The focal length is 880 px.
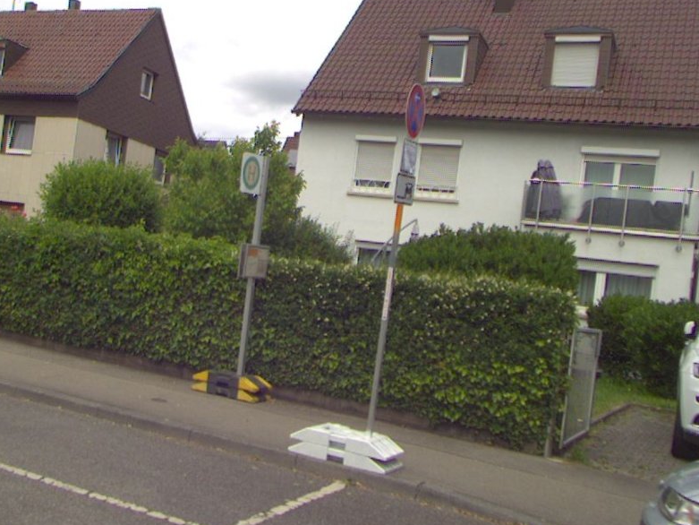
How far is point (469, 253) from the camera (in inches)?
697

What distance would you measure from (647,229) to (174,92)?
19.4m

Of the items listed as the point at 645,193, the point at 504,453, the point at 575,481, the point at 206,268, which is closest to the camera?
the point at 575,481

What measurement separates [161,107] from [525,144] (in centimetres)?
1507

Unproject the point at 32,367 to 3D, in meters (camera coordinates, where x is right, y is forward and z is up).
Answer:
(-3.51, 9.42, -1.13)

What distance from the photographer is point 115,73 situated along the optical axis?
29.9 m

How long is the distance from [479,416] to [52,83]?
24.6 metres

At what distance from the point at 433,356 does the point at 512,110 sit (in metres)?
15.9

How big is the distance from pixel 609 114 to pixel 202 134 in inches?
837

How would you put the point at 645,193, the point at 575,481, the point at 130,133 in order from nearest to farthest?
the point at 575,481
the point at 645,193
the point at 130,133

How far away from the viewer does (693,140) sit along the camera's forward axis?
2255cm

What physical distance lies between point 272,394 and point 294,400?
26 cm

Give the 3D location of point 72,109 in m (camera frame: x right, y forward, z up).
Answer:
(-9.17, 28.23, 4.85)

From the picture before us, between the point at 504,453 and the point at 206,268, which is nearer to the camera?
the point at 504,453

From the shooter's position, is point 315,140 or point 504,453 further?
point 315,140

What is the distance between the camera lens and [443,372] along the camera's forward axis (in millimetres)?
8826

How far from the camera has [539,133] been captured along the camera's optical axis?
23.7 metres

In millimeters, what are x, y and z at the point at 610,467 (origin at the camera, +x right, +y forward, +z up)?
(2424, 8728, -1853)

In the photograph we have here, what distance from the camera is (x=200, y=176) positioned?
18600 mm

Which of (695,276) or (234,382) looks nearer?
(234,382)

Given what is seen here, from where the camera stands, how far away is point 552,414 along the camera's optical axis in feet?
28.2

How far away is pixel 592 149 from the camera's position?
23.2m

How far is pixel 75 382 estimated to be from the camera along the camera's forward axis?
888 centimetres
